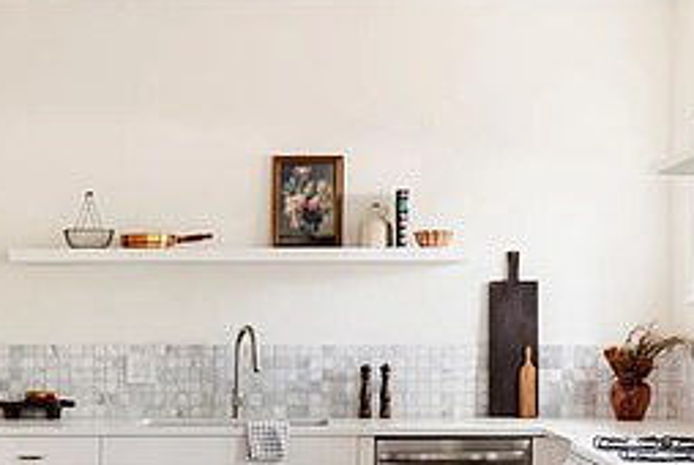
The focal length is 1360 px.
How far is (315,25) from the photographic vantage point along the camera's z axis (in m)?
6.08

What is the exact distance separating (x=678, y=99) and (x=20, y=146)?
288 cm

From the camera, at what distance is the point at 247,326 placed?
5993 millimetres

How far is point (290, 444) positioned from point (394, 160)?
143 centimetres

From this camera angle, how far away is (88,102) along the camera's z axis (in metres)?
6.05

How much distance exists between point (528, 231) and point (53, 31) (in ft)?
7.44

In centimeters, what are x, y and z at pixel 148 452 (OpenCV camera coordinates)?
(-78, 87, 535)

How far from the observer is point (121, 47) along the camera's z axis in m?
6.06

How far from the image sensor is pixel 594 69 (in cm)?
607

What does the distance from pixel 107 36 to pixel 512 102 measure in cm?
180

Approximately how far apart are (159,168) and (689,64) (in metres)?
2.32

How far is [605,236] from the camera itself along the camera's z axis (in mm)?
6067

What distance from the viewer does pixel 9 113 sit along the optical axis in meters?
6.04

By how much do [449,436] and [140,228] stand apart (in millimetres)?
1668

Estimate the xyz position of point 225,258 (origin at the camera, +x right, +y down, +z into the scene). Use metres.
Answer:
(-0.51, 0.11, 5.77)

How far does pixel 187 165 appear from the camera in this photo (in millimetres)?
6038

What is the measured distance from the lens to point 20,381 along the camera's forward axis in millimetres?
5937

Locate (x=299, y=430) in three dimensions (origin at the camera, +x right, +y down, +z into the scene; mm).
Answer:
(-191, 790, 5386)
